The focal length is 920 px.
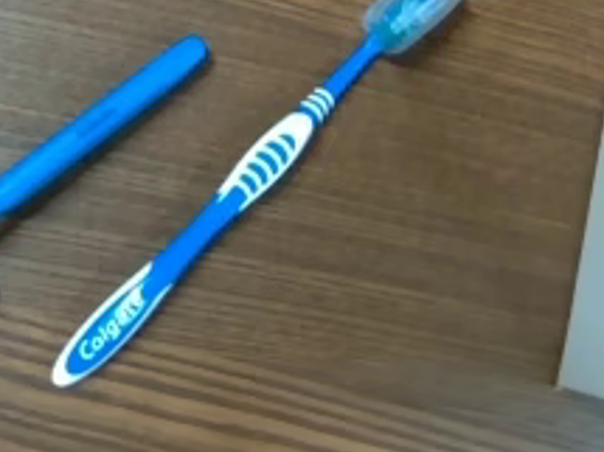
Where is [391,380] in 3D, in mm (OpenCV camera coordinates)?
(30, 51, 315)

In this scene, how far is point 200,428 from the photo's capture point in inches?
11.83

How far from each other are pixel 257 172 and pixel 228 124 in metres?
0.022

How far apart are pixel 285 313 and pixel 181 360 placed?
0.123 feet

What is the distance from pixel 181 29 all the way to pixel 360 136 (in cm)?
7.1

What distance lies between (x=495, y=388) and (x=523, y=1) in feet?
0.454

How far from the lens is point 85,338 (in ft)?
0.934

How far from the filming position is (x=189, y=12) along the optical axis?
304mm

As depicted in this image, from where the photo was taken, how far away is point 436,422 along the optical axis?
0.317 metres

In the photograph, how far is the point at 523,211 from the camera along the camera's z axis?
327 mm

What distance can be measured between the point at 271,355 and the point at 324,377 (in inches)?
0.77

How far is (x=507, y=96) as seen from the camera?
0.327 meters

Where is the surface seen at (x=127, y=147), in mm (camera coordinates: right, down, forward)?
(-58, -26, 298)

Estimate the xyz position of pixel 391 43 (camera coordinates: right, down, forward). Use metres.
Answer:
(0.030, -0.062, 0.306)

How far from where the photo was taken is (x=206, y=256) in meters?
0.302

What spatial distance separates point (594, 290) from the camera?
1.039ft

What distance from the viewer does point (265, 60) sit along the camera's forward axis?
309mm

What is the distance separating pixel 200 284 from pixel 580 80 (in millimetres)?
156
